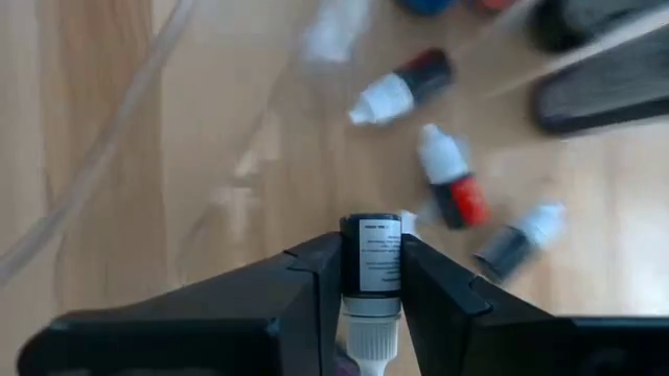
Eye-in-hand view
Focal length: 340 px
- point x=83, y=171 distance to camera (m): 0.135
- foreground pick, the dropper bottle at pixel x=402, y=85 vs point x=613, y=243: dropper bottle at pixel x=402, y=85
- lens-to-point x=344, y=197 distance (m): 0.158
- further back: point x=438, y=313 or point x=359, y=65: point x=359, y=65
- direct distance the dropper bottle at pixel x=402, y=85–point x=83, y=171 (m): 0.138
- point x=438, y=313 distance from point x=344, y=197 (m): 0.092
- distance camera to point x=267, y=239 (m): 0.150
